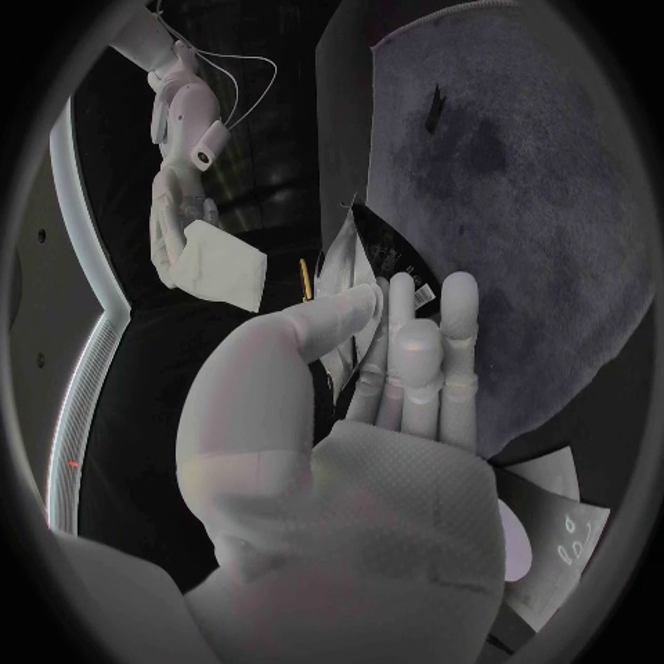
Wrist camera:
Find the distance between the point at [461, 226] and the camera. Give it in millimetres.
124 mm
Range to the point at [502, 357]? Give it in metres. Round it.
0.11 m
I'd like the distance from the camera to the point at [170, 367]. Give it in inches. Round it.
30 in
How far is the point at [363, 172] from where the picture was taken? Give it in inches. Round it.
10 in
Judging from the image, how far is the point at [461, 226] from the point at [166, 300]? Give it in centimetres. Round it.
146 cm
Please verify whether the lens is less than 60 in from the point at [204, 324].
yes
